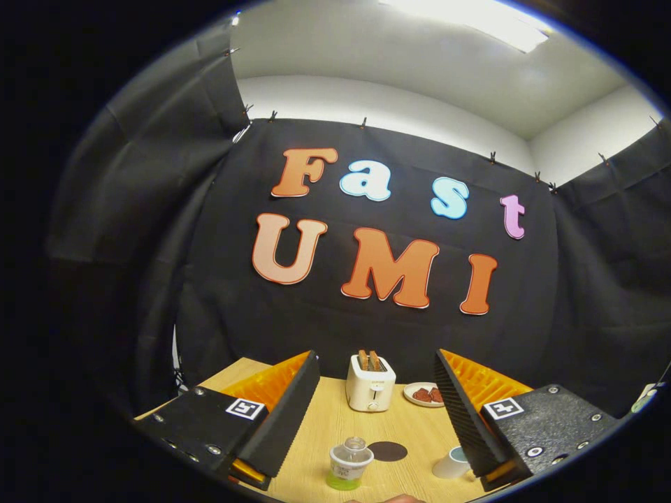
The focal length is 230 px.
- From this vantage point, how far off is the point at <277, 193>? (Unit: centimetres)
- Depth: 93.7 centimetres.
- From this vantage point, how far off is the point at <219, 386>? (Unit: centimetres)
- Depth: 49.2 centimetres.
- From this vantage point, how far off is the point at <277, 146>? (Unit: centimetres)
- Depth: 102.5 centimetres.
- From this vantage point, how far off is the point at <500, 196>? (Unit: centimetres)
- Depth: 93.2 centimetres.
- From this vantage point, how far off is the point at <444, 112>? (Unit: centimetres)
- Depth: 169.1 centimetres.
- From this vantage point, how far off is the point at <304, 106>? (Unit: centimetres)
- Depth: 160.2 centimetres.
